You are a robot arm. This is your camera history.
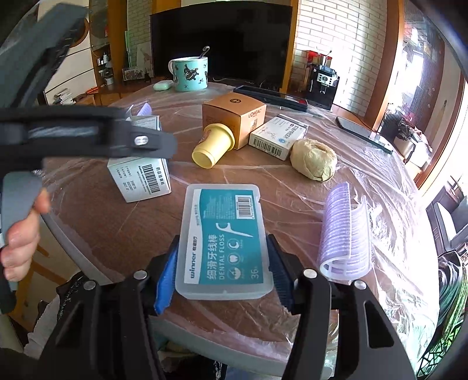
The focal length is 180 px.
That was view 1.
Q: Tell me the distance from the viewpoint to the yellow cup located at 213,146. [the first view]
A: 16.7 cm.
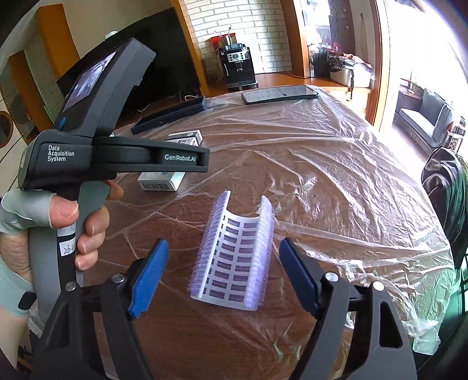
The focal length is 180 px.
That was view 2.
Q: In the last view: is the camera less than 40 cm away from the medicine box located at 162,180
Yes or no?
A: Yes.
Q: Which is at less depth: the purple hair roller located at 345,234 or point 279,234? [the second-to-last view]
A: The purple hair roller located at 345,234.
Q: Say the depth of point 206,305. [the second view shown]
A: 10.7 cm.
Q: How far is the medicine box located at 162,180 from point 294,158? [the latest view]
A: 13.9 cm.
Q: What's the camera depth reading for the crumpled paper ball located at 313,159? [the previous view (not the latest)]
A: 16.4 cm.
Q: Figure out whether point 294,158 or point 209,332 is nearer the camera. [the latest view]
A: Point 209,332.
